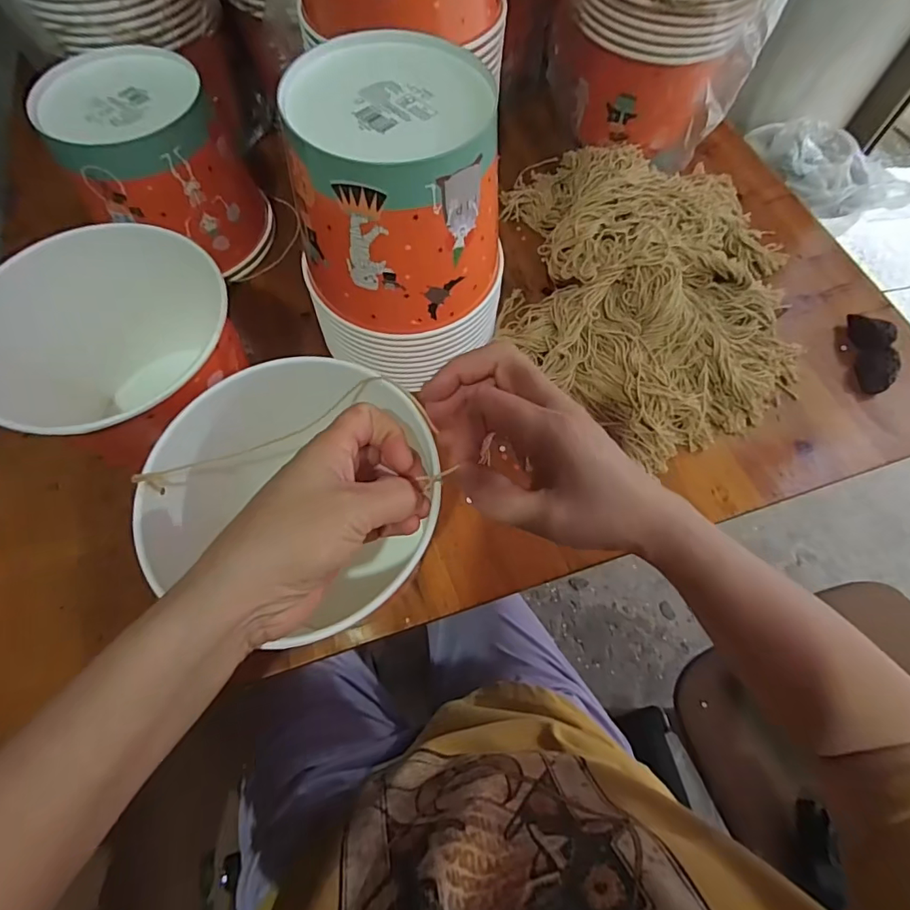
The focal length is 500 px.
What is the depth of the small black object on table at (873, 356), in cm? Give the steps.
Endpoints: (864, 314), (873, 397)
Physical size ≈ 7.9 cm
Size in the image = √((873 - 864)² + (397 - 314)²) = 83 px
Distance from the camera = focal length × physical size / size in the image = 500 × 7.9 / 83 = 47.6 cm
